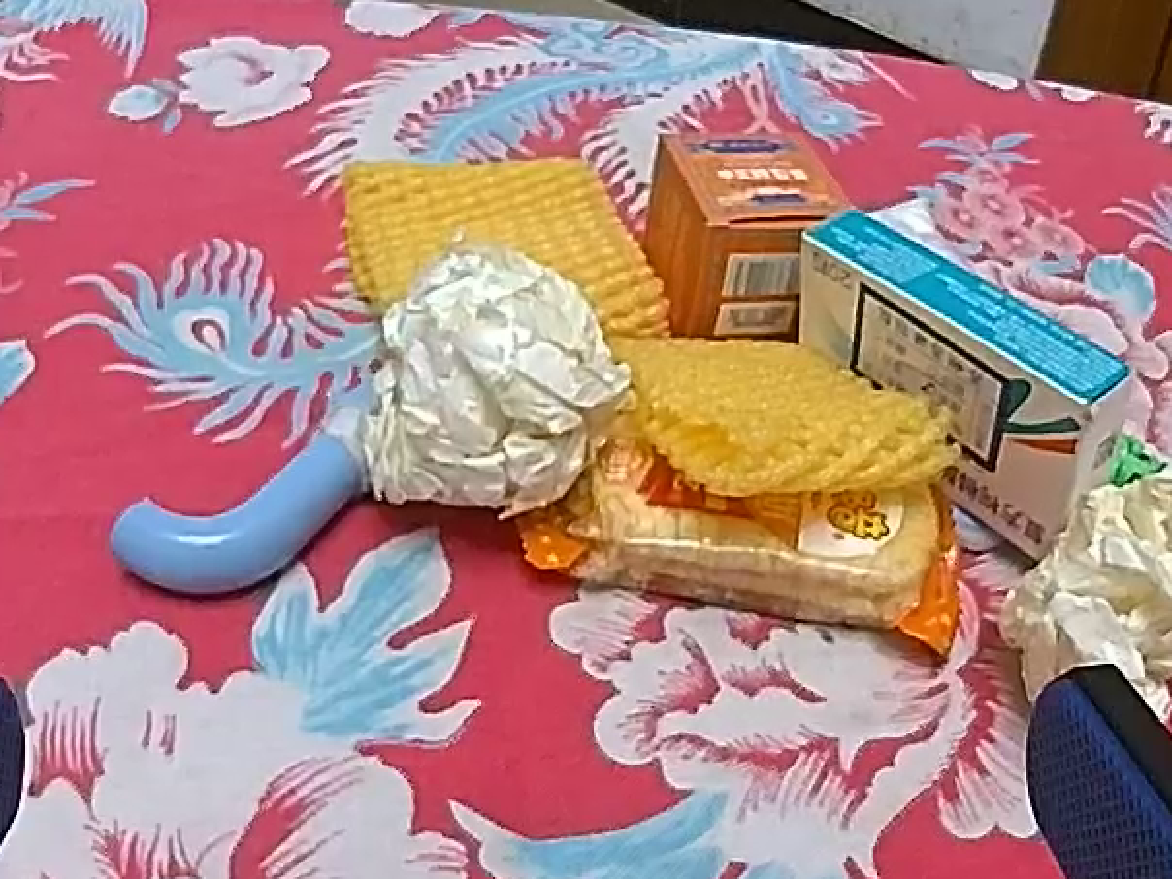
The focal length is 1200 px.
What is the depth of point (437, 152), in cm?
40.4
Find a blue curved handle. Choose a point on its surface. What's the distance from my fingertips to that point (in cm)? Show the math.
Where the fingertips would meet: at (534, 640), depth ≈ 13.1 cm
Blue curved handle: at (235, 534), depth ≈ 24.4 cm
Ahead = object depth − fingertip depth = 24.4 − 13.1 = 11.3 cm
Right of the fingertips ≈ -6.3 cm
Down from the fingertips ≈ 0.9 cm
Straight-line distance = √(ahead² + right² + down²) = √(11.3² + (-6.3)² + 0.9²) = 13.0 cm
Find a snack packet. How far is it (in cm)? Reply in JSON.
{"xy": [759, 544], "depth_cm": 24.4}
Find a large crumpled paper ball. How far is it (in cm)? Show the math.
Location: (497, 379)
Opposite edges: (480, 507), (521, 256)
Apparent span = √((521 − 480)² + (507 − 256)²) = 254 px
Physical span ≈ 5.2 cm
Distance from the camera = focal length × physical span / apparent span = 1200 × 5.2 / 254 = 24.6 cm
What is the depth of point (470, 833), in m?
0.208
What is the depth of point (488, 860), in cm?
20.4
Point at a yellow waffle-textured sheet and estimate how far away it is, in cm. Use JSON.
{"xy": [788, 418], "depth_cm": 24.7}
